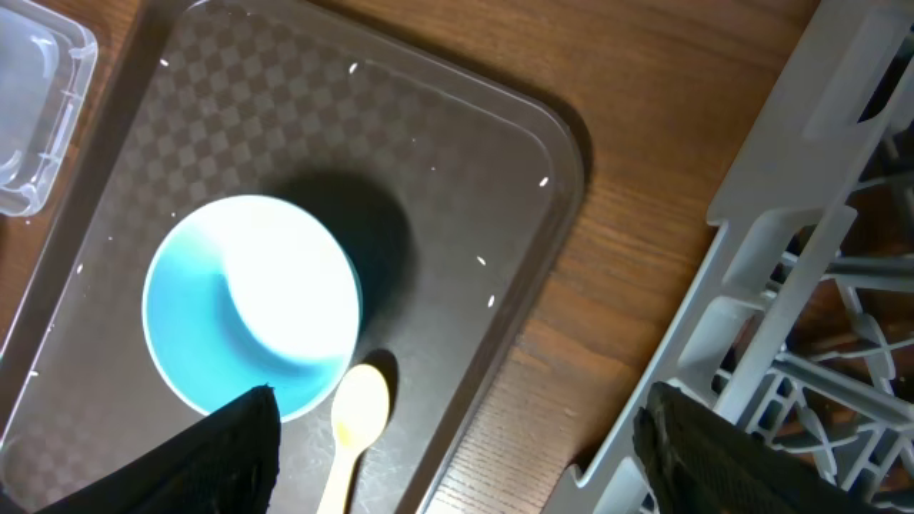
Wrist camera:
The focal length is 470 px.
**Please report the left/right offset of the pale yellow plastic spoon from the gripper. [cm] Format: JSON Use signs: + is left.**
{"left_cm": 5.5}

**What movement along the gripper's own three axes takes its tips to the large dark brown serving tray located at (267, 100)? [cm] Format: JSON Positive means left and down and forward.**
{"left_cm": 11.8, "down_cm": -3.9, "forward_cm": 23.3}

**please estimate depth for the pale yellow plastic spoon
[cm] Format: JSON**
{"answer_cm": 27.4}

